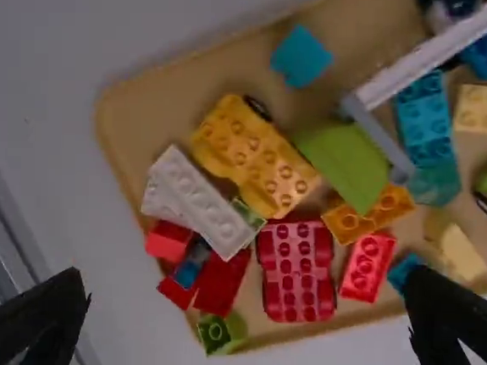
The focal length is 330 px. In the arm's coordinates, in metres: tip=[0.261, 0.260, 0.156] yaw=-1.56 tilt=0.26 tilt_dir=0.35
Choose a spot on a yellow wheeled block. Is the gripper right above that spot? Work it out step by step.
Yellow wheeled block: at (255, 157)
Where the gripper would land: (264, 166)
Error right in the picture ~ -0.007 m
Error up in the picture ~ 0.006 m
Picture right, in the arm's axes = (cos(yaw), sin(yaw)) = (cos(-1.56), sin(-1.56)) = (0.011, -1.000)
Picture up, in the arm's axes = (-sin(yaw), cos(yaw)) = (1.000, 0.011)
Move = error right * picture right + error up * picture up = -0.007 * (0.011, -1.000) + 0.006 * (1.000, 0.011) = (0.006, 0.007) m
New position = tip + move = (0.261, 0.260) + (0.006, 0.007) = (0.267, 0.267) m
Distance to move = sqrt(0.006**2 + 0.007**2) = 0.009 m
Lined up (within 0.02 m)? 0.009 < 0.02, so yes
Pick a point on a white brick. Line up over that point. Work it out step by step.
White brick: at (202, 202)
Where the gripper would land: (264, 166)
Error right in the picture ~ -0.047 m
Error up in the picture ~ -0.030 m
Picture right, in the arm's axes = (cos(yaw), sin(yaw)) = (cos(-1.56), sin(-1.56)) = (0.011, -1.000)
Picture up, in the arm's axes = (-sin(yaw), cos(yaw)) = (1.000, 0.011)
Move = error right * picture right + error up * picture up = -0.047 * (0.011, -1.000) + (-0.030) * (1.000, 0.011) = (-0.031, 0.047) m
New position = tip + move = (0.261, 0.260) + (-0.031, 0.047) = (0.230, 0.307) m
Distance to move = sqrt((-0.031)**2 + 0.047**2) = 0.056 m
Lined up to begin with (within 0.02 m)? 0.056 >= 0.02, so no
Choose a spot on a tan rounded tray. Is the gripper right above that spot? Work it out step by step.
Tan rounded tray: at (149, 114)
Where the gripper would land: (264, 166)
Error right in the picture ~ -0.095 m
Error up in the picture ~ 0.036 m
Picture right, in the arm's axes = (cos(yaw), sin(yaw)) = (cos(-1.56), sin(-1.56)) = (0.011, -1.000)
Picture up, in the arm's axes = (-sin(yaw), cos(yaw)) = (1.000, 0.011)
Move = error right * picture right + error up * picture up = -0.095 * (0.011, -1.000) + 0.036 * (1.000, 0.011) = (0.035, 0.095) m
New position = tip + move = (0.261, 0.260) + (0.035, 0.095) = (0.296, 0.355) m
Distance to move = sqrt(0.035**2 + 0.095**2) = 0.101 m
Lined up (within 0.02 m)? 0.101 >= 0.02, so no
